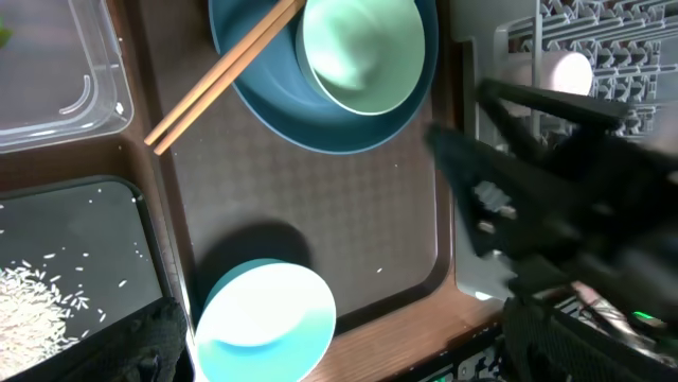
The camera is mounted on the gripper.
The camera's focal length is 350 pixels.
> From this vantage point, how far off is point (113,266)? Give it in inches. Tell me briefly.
10.5 inches.
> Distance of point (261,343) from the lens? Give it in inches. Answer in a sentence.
The depth is 13.2 inches.
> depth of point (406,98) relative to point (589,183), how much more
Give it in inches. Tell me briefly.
Around 6.1 inches, I think.
